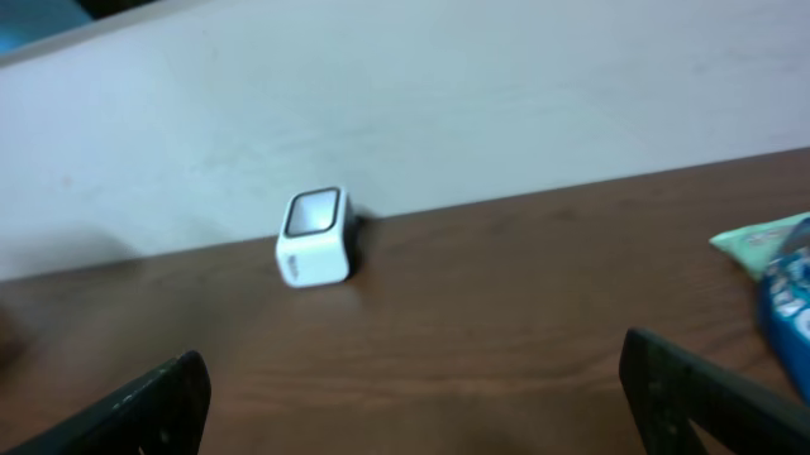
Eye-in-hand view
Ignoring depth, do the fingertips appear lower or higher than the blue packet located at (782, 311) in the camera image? Lower
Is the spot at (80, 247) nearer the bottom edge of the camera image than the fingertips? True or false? False
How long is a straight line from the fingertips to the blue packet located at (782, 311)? ~33.1 cm
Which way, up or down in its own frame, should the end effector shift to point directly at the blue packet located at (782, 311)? Down
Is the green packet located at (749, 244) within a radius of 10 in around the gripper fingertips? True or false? False
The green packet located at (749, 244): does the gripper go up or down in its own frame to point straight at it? Down
